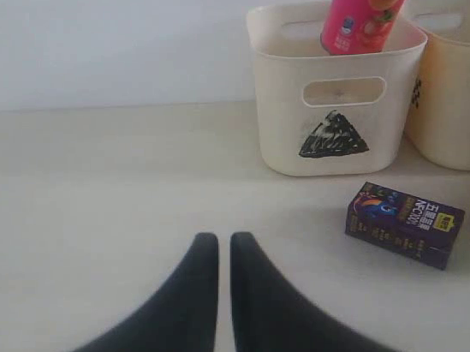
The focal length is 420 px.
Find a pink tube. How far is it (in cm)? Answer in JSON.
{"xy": [365, 13], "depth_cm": 41.3}
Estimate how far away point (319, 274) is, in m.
0.363
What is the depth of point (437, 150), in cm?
48.2
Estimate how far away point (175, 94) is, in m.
0.705
